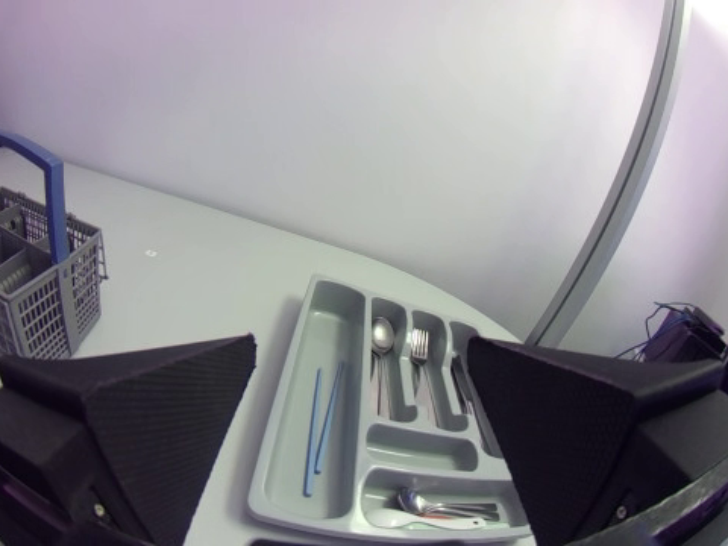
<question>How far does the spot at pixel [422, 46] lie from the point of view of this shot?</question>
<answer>60.5 cm.</answer>
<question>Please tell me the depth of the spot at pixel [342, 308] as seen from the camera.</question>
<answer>52.4 cm.</answer>
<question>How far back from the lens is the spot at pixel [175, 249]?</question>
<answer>52.3 cm.</answer>
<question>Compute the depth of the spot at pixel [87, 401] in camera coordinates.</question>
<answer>4.0 cm.</answer>
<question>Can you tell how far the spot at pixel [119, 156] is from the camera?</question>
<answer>65.7 cm.</answer>
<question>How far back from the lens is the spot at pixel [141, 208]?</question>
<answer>59.1 cm.</answer>
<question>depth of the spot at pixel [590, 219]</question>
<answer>80.7 cm.</answer>
